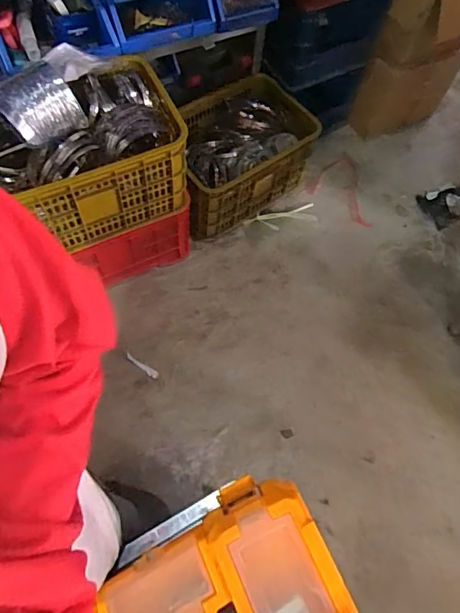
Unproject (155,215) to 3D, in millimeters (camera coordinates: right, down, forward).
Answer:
(-213, -272, 1348)

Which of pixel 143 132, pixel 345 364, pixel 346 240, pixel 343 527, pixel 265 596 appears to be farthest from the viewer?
pixel 346 240

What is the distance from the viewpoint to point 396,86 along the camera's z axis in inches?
64.46

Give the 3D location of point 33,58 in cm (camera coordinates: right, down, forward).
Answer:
(-48.2, -61.0, 108.3)

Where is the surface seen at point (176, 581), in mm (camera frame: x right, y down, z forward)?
(-66, 337, 696)

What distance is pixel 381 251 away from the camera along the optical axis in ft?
5.669

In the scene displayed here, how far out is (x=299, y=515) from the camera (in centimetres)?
71.7

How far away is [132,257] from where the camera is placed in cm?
148.1

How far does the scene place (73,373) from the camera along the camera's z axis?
0.387m

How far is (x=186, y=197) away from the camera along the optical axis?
1.336 metres

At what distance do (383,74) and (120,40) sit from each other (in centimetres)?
96.5

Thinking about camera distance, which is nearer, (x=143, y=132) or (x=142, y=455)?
(x=143, y=132)

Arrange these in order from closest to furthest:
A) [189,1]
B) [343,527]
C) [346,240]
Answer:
1. [189,1]
2. [343,527]
3. [346,240]

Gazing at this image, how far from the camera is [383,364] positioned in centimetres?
156.1

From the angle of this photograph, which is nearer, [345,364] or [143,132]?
[143,132]

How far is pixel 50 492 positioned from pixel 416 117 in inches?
75.71

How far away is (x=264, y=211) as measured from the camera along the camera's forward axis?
5.687 feet

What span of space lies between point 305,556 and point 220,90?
1.366 meters

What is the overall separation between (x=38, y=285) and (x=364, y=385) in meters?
1.363

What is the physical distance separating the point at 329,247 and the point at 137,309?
2.336 ft

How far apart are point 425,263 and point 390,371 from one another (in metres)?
0.434

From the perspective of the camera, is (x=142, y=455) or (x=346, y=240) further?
(x=346, y=240)

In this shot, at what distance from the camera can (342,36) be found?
142.6 cm
